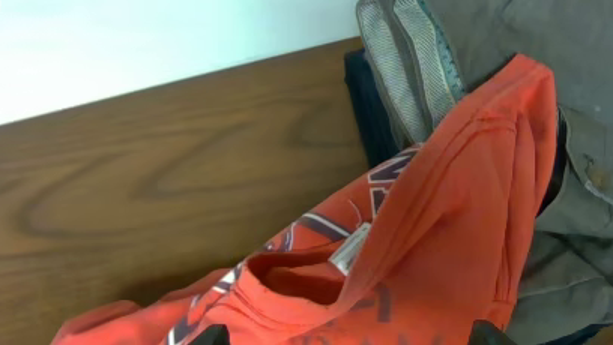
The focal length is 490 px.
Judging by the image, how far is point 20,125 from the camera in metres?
0.477

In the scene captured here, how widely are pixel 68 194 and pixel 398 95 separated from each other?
29.5cm

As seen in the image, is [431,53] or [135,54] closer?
[431,53]

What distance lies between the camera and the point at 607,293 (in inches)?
9.01

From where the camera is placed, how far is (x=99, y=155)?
44.7 centimetres

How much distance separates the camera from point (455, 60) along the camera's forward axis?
1.018 ft

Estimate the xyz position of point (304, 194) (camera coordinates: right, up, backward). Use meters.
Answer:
(-0.001, -0.018, -0.398)

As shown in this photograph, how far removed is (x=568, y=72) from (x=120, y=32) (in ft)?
1.121

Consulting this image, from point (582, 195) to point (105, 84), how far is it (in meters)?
0.401

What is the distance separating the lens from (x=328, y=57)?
0.457 meters

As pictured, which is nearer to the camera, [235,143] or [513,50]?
[513,50]

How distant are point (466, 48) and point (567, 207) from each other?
119mm

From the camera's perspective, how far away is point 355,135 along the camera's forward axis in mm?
415

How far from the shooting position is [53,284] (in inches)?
15.65

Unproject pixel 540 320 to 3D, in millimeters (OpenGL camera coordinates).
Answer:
(117, -74, -233)

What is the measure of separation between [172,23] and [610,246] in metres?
0.360

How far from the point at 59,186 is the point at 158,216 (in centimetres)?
10.0

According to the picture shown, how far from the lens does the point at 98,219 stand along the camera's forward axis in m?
0.418

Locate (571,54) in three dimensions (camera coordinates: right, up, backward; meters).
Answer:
(0.172, 0.076, -0.303)

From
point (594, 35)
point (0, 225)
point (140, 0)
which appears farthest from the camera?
point (0, 225)

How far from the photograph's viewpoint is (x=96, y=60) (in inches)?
17.06

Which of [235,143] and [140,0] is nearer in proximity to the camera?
[140,0]

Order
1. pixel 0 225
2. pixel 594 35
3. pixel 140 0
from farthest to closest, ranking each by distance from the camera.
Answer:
1. pixel 0 225
2. pixel 140 0
3. pixel 594 35
